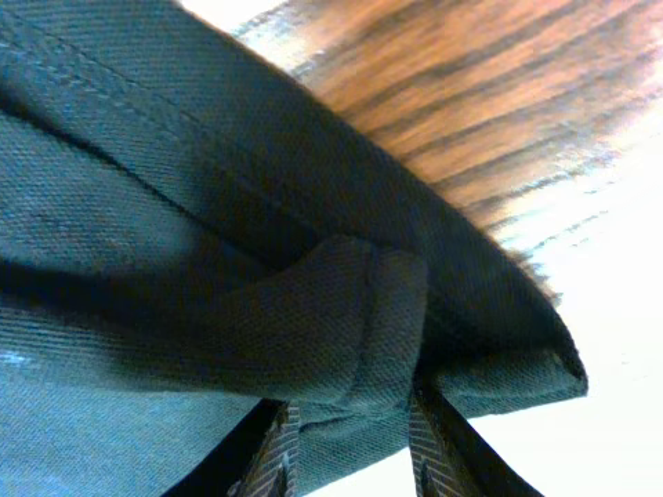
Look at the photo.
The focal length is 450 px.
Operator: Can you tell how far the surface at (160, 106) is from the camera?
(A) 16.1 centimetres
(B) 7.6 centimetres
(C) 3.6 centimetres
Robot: B
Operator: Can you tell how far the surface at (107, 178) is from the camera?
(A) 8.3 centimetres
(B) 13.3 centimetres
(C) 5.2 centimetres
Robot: A
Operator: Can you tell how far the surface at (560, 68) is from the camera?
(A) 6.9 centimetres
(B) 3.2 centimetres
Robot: A
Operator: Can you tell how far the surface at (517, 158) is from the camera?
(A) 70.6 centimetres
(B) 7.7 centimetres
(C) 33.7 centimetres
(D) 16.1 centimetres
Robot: B
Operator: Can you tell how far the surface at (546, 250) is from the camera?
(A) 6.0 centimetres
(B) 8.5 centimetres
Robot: B
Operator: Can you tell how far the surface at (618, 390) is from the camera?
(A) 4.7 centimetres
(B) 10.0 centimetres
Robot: B
